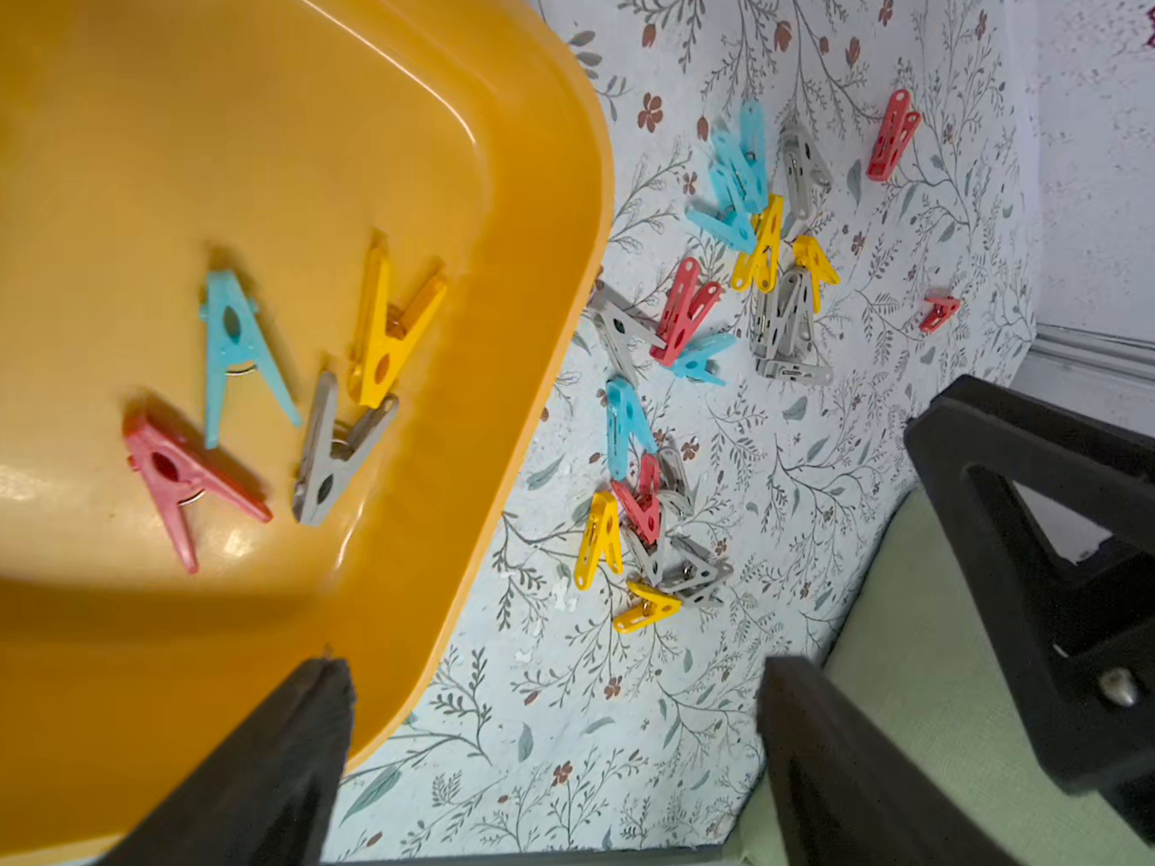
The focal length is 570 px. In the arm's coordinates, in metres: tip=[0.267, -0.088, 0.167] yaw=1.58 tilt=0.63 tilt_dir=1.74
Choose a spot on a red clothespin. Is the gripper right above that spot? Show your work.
Red clothespin: pixel (177, 476)
Spot straight below the gripper: (322, 380)
Error right in the image ≈ -0.049 m
Error up in the image ≈ -0.018 m
Image right, in the arm's axes = (cos(yaw), sin(yaw)) = (cos(1.58), sin(1.58)) = (-0.009, 1.000)
Image up, in the arm's axes = (-sin(yaw), cos(yaw)) = (-1.000, -0.009)
Move = error right × image right + error up × image up = -0.049 × (-0.009, 1.000) + (-0.018) × (-1.000, -0.009) = (0.018, -0.049) m
New position = tip + move = (0.267, -0.088) + (0.018, -0.049) = (0.285, -0.137) m
Length of the move = √(0.018² + (-0.049)²) = 0.052 m
Lined up (within 0.02 m)? 0.052 ≥ 0.02, so no
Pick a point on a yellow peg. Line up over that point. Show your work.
Yellow peg: pixel (389, 333)
Spot straight below the gripper: (322, 380)
Error right in the image ≈ 0.025 m
Error up in the image ≈ 0.012 m
Image right, in the arm's axes = (cos(yaw), sin(yaw)) = (cos(1.58), sin(1.58)) = (-0.009, 1.000)
Image up, in the arm's axes = (-sin(yaw), cos(yaw)) = (-1.000, -0.009)
Move = error right × image right + error up × image up = 0.025 × (-0.009, 1.000) + 0.012 × (-1.000, -0.009) = (-0.012, 0.025) m
New position = tip + move = (0.267, -0.088) + (-0.012, 0.025) = (0.255, -0.063) m
Length of the move = √((-0.012)² + 0.025²) = 0.028 m
Already lined up (within 0.02 m)? 0.028 ≥ 0.02, so no
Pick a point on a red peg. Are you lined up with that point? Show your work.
Red peg: pixel (903, 119)
Spot straight below the gripper: (322, 380)
Error right in the image ≈ 0.409 m
Error up in the image ≈ 0.083 m
Image right, in the arm's axes = (cos(yaw), sin(yaw)) = (cos(1.58), sin(1.58)) = (-0.009, 1.000)
Image up, in the arm's axes = (-sin(yaw), cos(yaw)) = (-1.000, -0.009)
Move = error right × image right + error up × image up = 0.409 × (-0.009, 1.000) + 0.083 × (-1.000, -0.009) = (-0.087, 0.408) m
New position = tip + move = (0.267, -0.088) + (-0.087, 0.408) = (0.180, 0.320) m
Length of the move = √((-0.087)² + 0.408²) = 0.417 m
Lined up (within 0.02 m)? 0.417 ≥ 0.02, so no
